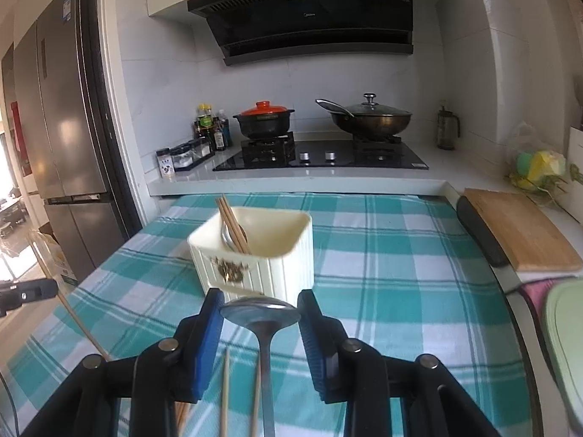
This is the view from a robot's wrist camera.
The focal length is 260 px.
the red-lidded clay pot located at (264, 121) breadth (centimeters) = 20.6
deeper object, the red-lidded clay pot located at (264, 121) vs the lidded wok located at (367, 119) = red-lidded clay pot
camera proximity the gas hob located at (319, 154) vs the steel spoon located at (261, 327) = steel spoon
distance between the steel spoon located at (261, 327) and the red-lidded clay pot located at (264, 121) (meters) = 0.935
